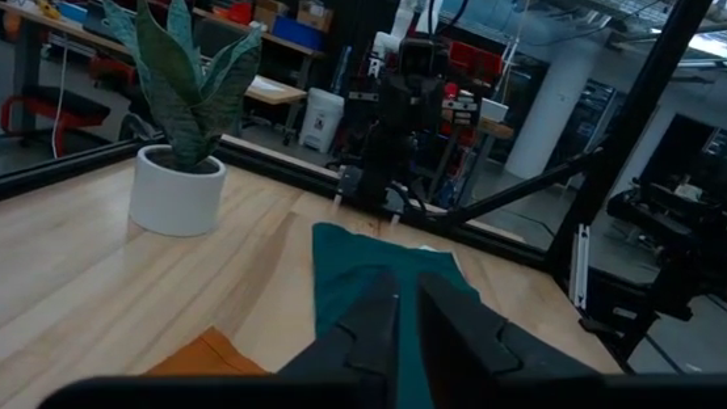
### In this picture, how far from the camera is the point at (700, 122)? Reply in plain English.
Approximately 491 centimeters.

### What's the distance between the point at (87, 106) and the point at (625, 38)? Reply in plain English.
Somewhere around 542 centimeters.

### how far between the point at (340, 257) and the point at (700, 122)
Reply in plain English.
Somewhere around 599 centimeters.

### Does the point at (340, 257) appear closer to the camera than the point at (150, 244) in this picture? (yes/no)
No

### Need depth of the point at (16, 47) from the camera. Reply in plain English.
253 centimeters.

